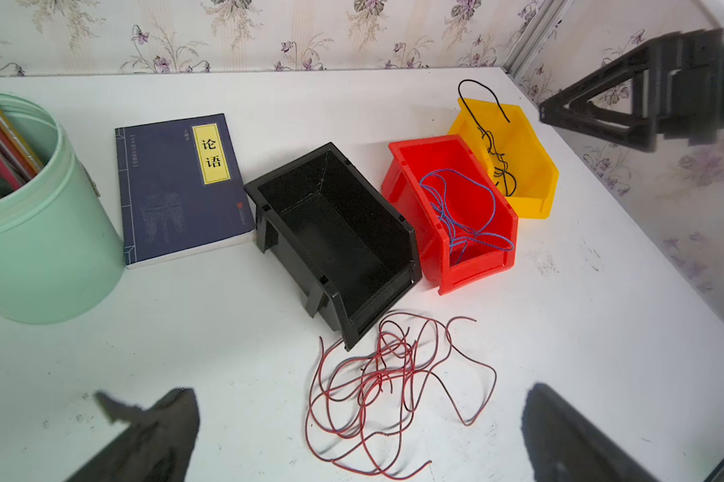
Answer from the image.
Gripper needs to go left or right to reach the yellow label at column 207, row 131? Left.
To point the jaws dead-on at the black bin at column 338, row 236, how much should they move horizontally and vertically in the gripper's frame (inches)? 1.1 in left; 5.3 in down.
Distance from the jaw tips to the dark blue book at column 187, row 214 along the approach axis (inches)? 10.9 in.
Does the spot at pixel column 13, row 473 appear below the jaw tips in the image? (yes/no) Yes.
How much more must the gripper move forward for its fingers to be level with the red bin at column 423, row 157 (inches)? 15.3 in.
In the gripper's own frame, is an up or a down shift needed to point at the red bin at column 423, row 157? Down.
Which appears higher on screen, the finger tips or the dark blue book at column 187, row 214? The dark blue book at column 187, row 214.
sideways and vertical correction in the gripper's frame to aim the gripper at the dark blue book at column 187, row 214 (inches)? 7.7 in left; 3.6 in down.
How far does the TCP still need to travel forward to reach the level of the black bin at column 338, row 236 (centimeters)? 30.3 cm.
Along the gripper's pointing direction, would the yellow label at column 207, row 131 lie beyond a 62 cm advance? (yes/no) No.
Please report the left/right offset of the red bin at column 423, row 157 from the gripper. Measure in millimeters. 86 mm right.
